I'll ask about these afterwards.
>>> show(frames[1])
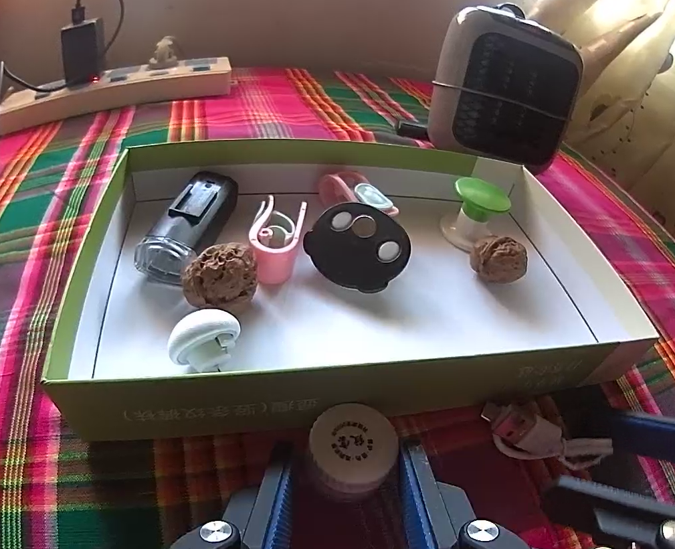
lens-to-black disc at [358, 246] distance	17.8 cm
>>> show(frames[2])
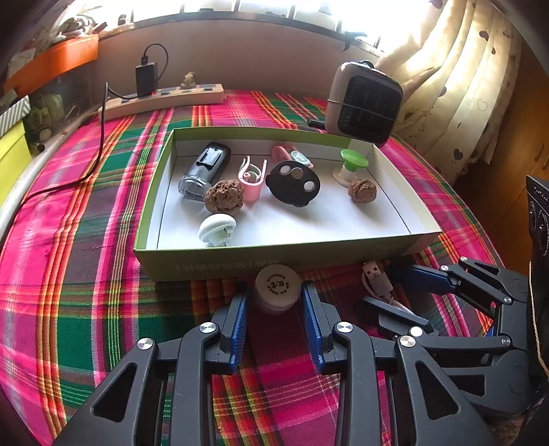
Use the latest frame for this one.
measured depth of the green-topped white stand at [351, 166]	20.6 cm
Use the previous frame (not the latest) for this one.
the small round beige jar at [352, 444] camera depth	10.9 cm
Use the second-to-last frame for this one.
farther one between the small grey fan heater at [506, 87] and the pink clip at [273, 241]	the small grey fan heater
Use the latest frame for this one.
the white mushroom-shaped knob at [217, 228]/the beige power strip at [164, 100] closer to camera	the white mushroom-shaped knob
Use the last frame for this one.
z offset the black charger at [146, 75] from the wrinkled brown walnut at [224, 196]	11.0 cm
